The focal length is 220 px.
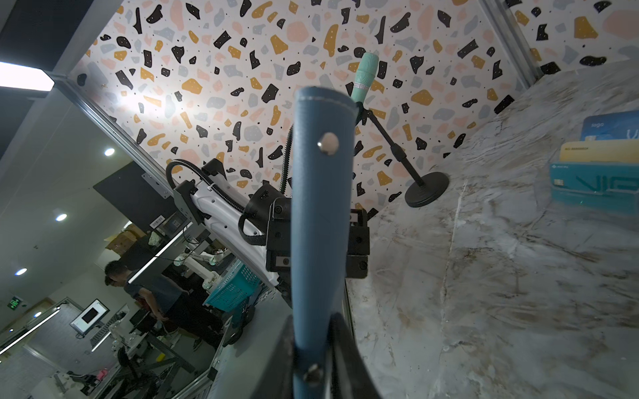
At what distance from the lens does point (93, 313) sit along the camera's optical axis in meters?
2.72

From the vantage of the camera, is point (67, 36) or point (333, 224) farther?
point (67, 36)

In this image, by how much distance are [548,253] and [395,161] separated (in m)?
0.48

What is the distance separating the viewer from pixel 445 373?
27.7 cm

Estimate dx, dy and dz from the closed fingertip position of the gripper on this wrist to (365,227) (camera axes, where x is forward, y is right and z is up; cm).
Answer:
(14.1, 5.4, 2.0)

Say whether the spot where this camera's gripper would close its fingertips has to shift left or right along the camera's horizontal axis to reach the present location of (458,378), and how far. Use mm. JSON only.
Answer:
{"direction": "right", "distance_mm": 171}

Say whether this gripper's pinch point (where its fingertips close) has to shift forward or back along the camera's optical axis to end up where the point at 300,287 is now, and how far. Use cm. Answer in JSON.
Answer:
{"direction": "back", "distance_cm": 1.8}

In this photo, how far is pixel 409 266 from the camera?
17.70 inches

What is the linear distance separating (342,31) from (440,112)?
14.46 inches

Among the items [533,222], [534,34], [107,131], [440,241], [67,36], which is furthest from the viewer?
[67,36]

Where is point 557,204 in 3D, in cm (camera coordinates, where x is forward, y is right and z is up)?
(32.2, 35.0, -1.0)

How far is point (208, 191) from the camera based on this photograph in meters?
0.39

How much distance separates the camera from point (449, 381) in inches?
10.57

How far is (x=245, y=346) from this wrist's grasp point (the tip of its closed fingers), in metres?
0.74

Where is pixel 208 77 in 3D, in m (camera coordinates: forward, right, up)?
(0.696, -0.329, 0.347)

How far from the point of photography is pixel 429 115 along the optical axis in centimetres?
68.8

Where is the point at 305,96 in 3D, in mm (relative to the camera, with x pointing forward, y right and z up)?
(70, -3, 30)

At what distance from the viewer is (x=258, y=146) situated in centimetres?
74.5

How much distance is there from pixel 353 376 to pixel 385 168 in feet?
2.39

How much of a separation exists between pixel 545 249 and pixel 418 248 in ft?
0.65

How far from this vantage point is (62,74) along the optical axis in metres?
0.67

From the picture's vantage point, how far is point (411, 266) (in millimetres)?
446

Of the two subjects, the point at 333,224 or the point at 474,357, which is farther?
the point at 474,357

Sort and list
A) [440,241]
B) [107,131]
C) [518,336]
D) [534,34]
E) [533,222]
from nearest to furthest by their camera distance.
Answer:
[518,336] < [533,222] < [440,241] < [534,34] < [107,131]

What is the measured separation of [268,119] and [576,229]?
706mm

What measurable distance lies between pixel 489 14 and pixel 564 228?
0.59 meters

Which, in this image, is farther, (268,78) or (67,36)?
(67,36)
